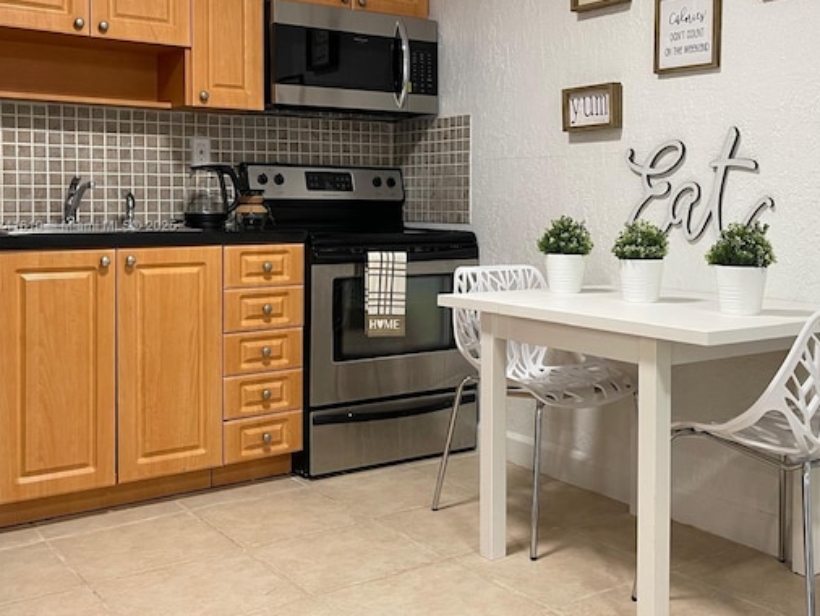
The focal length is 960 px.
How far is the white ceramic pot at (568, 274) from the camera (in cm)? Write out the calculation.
Edge pixels: (545, 266), (585, 266)
Real size ≈ 11.7 cm
Apparent size = 585 - 545 = 40 px
Depth = focal length · real size / apparent size = 960 · 11.7 / 40 = 280.8 cm
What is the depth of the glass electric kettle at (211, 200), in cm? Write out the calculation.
Edge pixels: (211, 163), (211, 229)
Real size ≈ 26.2 cm
Apparent size = 229 - 163 = 66 px
Depth = focal length · real size / apparent size = 960 · 26.2 / 66 = 381.1 cm
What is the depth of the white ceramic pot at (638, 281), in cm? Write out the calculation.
Edge pixels: (619, 280), (662, 280)
Real size ≈ 11.3 cm
Apparent size = 662 - 619 = 43 px
Depth = focal length · real size / apparent size = 960 · 11.3 / 43 = 252.3 cm
